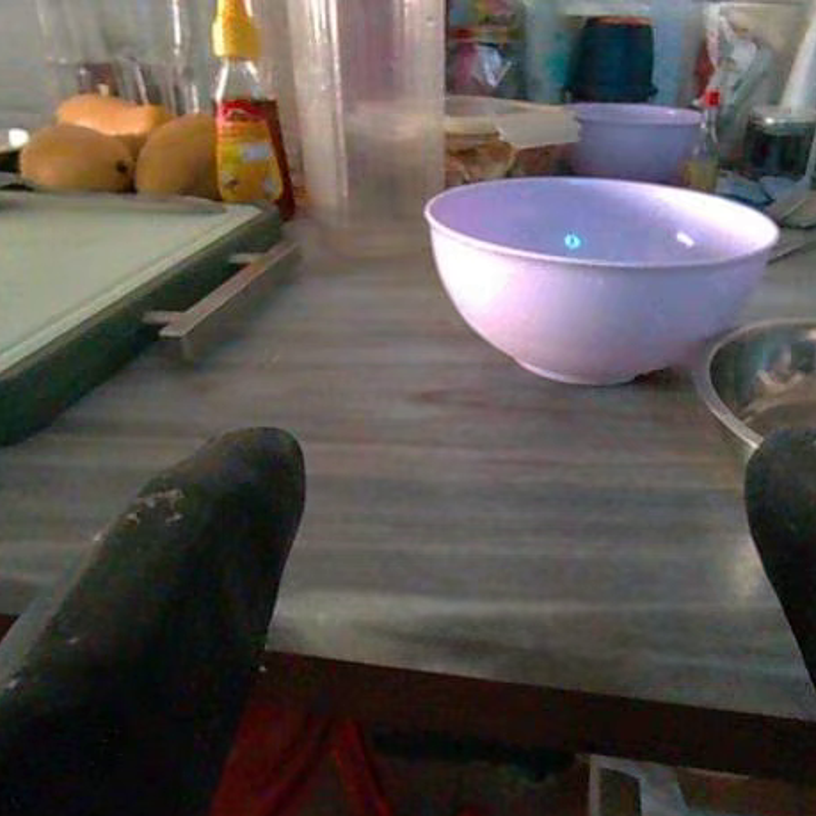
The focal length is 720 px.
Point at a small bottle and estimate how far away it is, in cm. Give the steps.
Pixel: (251, 146)
Edge pixels: (216, 116), (275, 106)
Size in pixels = sqrt((275 - 216)^2 + (116 - 106)^2) = 60 px
Actual size: about 3.9 cm
Depth = focal length * actual size / size in pixels = 720 * 3.9 / 60 = 46.8 cm
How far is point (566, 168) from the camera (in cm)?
60.3
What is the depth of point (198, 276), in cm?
35.1
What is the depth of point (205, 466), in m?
0.078
